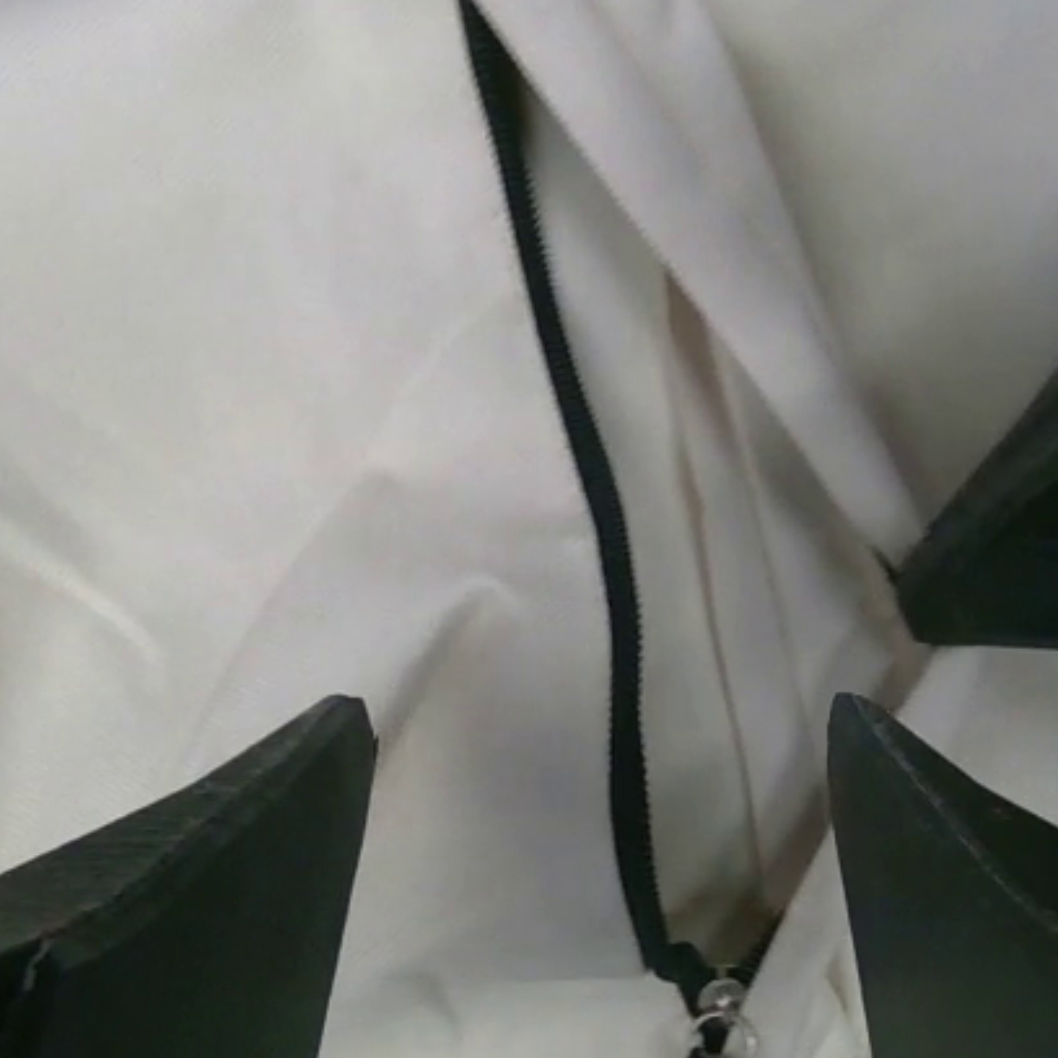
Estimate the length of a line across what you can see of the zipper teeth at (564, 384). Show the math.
True span ~ 17.4 cm
Endpoints: (503, 46), (673, 977)
Span in the image = sqrt((673 - 503)**2 + (977 - 46)**2) = 946 px
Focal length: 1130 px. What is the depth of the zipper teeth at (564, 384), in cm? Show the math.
Depth = focal length * true span / span in the image = 1130 * 17.4 / 946 = 20.8 cm
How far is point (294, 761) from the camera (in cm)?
11.6
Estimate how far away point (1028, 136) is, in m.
0.204
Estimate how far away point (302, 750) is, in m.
0.119
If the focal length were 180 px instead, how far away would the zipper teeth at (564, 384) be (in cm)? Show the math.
Depth = focal length * true span / span in the image = 180 * 17.4 / 946 = 3.3 cm
